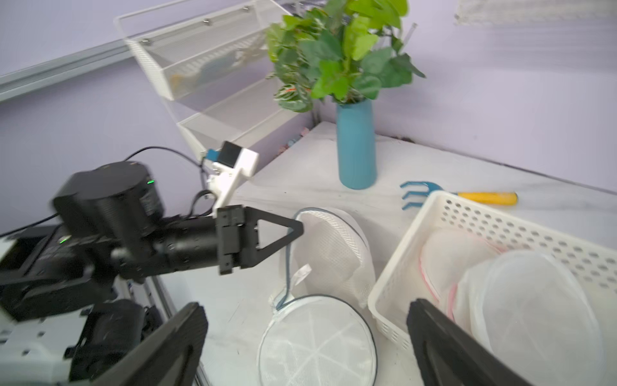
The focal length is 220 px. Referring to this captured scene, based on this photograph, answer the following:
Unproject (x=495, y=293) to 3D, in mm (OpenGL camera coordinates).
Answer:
(249, -129, -283)

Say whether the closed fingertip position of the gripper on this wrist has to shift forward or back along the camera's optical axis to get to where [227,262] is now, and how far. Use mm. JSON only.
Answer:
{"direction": "forward", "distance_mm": 127}

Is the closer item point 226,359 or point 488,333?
point 488,333

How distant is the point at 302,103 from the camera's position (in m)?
0.41

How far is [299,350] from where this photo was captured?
273 mm

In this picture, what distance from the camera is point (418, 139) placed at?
2.088ft

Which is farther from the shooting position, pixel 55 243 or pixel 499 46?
pixel 499 46

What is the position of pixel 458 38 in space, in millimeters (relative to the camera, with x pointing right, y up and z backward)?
(320, 291, -451)

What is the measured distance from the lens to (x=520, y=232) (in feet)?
1.14

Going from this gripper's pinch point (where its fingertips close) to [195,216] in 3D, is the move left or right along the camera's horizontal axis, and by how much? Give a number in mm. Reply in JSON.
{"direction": "left", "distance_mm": 129}

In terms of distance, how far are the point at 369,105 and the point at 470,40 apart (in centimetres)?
24.0

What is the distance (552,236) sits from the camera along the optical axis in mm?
319

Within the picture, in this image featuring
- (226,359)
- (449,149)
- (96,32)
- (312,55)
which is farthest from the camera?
(449,149)

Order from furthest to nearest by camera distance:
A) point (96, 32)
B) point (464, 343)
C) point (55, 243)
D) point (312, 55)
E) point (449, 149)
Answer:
point (449, 149) → point (96, 32) → point (312, 55) → point (55, 243) → point (464, 343)

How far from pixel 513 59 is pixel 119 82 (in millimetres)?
788

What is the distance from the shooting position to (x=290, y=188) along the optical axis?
2.084ft

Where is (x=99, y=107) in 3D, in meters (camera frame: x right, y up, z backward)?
(-0.424, 0.155, -0.445)

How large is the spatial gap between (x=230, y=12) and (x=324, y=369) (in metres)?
0.70

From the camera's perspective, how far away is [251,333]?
386mm

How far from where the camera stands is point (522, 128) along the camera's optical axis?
18.01 inches

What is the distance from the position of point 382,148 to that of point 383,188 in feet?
0.55

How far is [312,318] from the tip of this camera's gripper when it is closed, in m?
0.21

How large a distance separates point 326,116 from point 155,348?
2.833 feet

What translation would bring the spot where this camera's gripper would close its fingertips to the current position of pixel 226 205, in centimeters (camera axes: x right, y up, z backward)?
(-9.6, 3.1, -16.6)

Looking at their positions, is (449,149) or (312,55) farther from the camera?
(449,149)

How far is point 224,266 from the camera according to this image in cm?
22.0

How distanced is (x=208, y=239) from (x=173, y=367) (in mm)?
163
